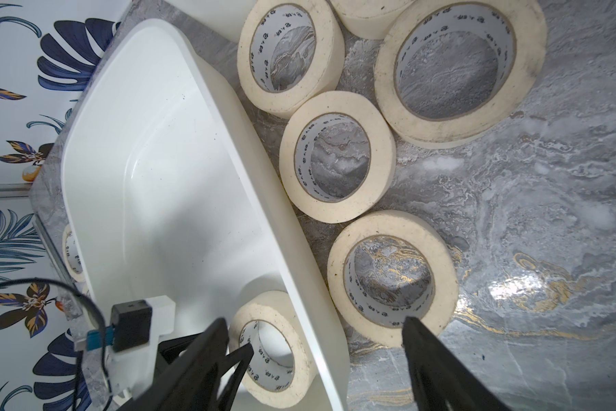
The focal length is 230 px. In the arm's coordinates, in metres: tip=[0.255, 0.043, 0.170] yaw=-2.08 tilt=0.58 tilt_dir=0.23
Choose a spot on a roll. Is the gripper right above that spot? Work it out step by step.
Roll: at (507, 22)
Going straight down, the gripper lands at: (381, 246)
Offset right in the picture ≈ 0.090 m
Offset up in the picture ≈ 0.166 m
Picture right, in the arm's axes = (cos(yaw), sin(yaw)) = (cos(-2.08), sin(-2.08)) = (-0.487, -0.873)
Picture up, in the arm's axes = (-sin(yaw), cos(yaw)) = (0.873, -0.487)
Move = offset right * picture right + offset up * picture up = 0.090 * (-0.487, -0.873) + 0.166 * (0.873, -0.487) = (0.101, -0.159) m
Goal = tip + move = (0.255, 0.043) + (0.101, -0.159) = (0.356, -0.116) m
Distance to move = sqrt(0.101^2 + (-0.159)^2) = 0.188 m
Lined up (within 0.02 m)? 0.188 >= 0.02, so no
